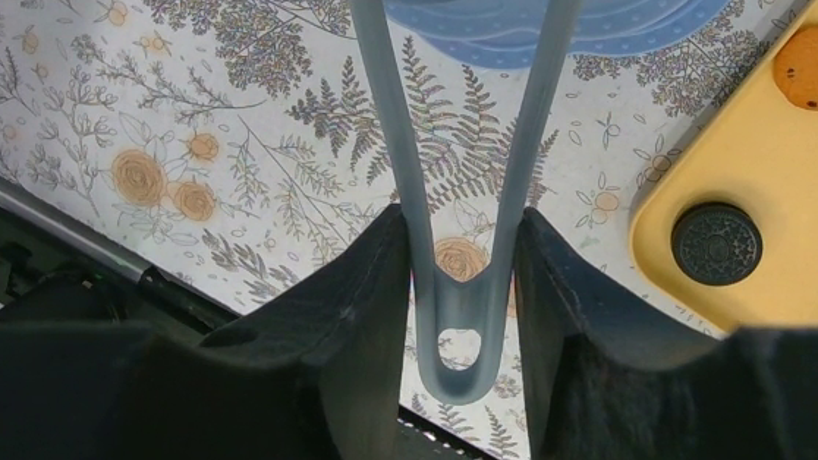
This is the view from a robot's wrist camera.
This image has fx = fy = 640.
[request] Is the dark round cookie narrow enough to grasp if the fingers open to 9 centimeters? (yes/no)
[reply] yes
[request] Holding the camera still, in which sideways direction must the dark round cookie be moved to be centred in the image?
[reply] left
